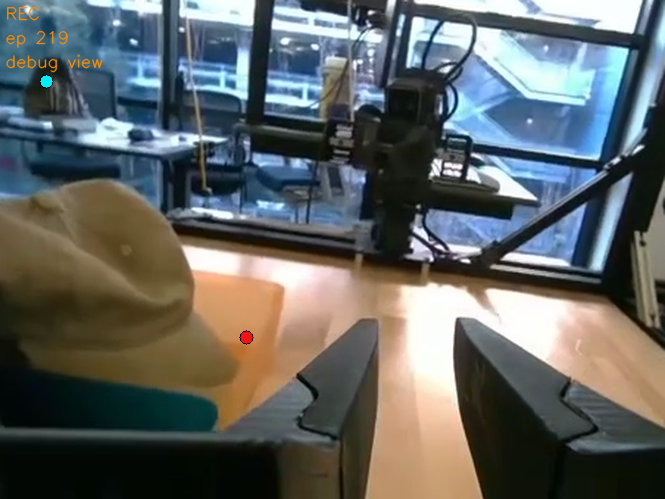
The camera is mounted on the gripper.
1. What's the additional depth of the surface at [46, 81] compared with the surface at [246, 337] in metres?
1.857 meters
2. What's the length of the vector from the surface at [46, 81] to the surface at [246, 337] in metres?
2.417 meters
